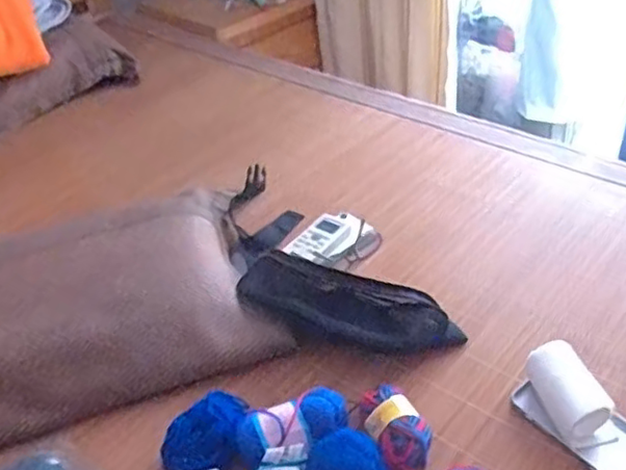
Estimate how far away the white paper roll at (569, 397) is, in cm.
71.5
